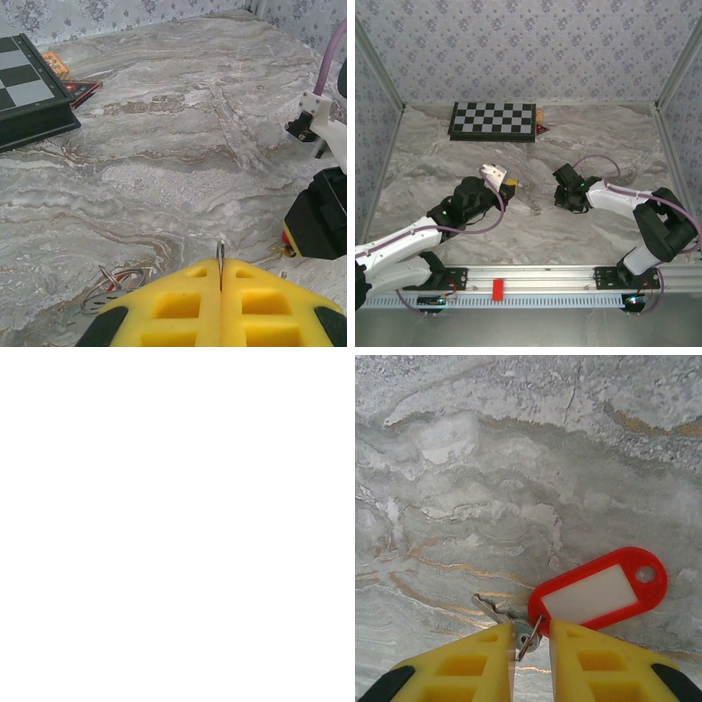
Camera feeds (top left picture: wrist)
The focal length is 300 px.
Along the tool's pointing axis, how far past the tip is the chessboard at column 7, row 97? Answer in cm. 26.2cm.
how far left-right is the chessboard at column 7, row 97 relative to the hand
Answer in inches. Left by 9.4in.
